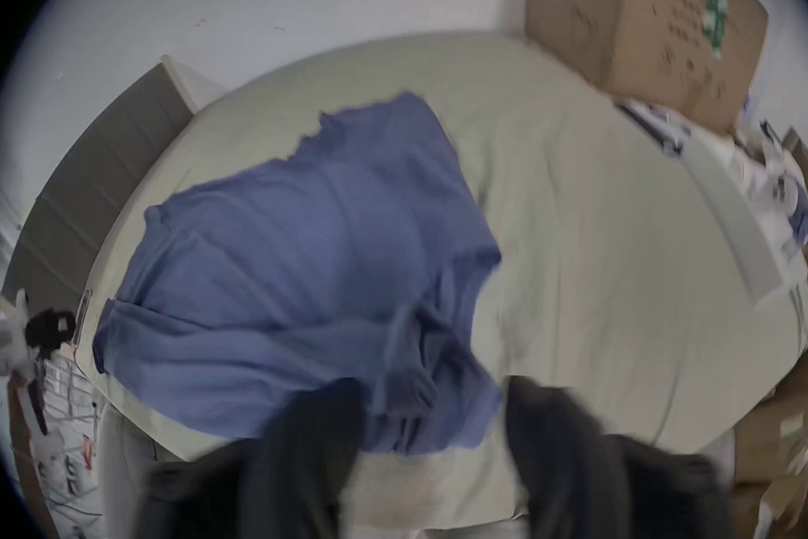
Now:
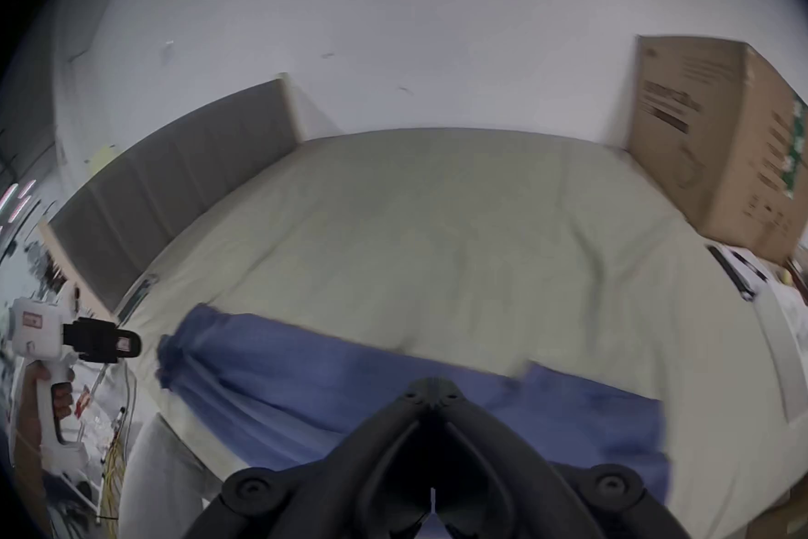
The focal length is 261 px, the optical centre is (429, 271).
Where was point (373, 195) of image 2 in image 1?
[240, 135]
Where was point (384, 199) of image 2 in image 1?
[247, 135]
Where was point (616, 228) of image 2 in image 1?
[482, 93]
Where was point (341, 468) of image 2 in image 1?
on the gripper
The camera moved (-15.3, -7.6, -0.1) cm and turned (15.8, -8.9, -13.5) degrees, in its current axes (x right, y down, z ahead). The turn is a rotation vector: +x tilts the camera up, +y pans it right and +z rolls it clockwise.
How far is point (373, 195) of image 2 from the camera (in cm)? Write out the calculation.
Same point in image 1: (240, 135)
Lens distortion: too large to triangulate
Depth ~ 56.0 cm
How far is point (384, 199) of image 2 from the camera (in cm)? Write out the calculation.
Same point in image 1: (247, 135)
Lens distortion: too large to triangulate
Depth ~ 53.8 cm
